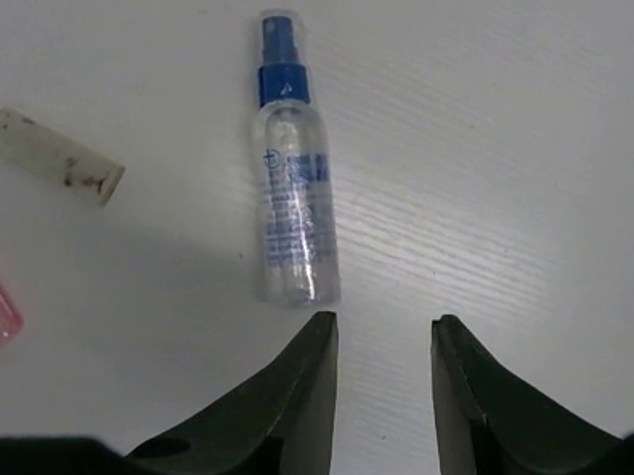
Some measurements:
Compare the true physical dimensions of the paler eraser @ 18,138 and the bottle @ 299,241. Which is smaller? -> paler eraser
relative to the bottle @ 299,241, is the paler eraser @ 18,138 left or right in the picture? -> left
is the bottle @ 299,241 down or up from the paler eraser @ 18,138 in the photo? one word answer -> down
